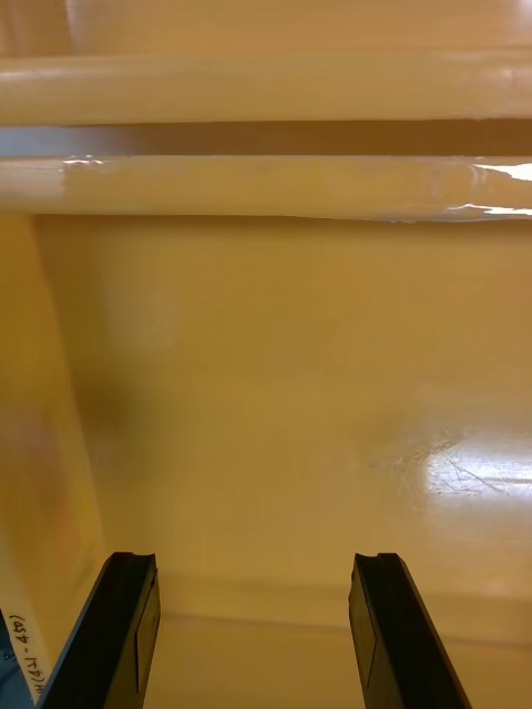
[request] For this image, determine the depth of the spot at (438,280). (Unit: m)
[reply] ~0.185 meters
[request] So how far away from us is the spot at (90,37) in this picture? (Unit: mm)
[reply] ~158 millimeters
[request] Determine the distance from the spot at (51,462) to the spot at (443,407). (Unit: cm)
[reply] ~19.2 centimeters
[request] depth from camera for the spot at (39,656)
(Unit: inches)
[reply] ~8.4 inches
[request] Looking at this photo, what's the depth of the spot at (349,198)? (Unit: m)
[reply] ~0.114 meters
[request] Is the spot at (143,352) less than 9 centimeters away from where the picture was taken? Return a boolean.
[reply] false
